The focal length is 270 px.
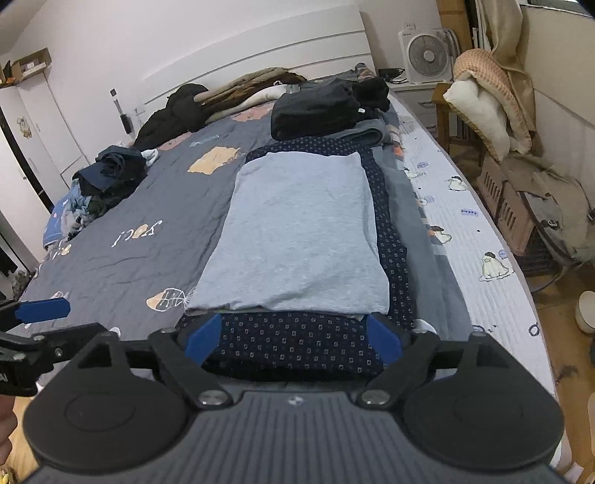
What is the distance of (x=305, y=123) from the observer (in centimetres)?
59.8

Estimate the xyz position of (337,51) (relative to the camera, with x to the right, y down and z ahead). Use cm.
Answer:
(25.4, -116.3, 129.2)

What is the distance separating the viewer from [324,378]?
10.12 inches

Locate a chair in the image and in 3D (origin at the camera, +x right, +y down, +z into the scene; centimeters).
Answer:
(442, 118), at (57.4, -51.3, 86.6)

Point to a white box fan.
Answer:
[428,56]

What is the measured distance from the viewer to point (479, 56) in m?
0.681

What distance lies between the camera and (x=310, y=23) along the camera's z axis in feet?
3.919

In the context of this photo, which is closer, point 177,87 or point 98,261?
point 98,261

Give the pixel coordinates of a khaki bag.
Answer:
(554, 212)

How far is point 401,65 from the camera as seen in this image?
1359 mm

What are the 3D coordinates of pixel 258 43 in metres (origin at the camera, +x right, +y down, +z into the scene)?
(-0.213, -1.236, 1.296)

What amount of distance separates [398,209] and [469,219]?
0.144 m

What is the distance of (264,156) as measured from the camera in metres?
0.481

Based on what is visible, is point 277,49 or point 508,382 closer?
point 508,382

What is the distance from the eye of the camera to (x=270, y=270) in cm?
30.1

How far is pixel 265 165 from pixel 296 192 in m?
0.111

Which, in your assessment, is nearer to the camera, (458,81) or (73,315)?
(73,315)

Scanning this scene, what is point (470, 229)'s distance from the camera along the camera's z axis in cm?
40.6

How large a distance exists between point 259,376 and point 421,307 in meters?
0.200

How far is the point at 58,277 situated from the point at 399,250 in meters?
1.016
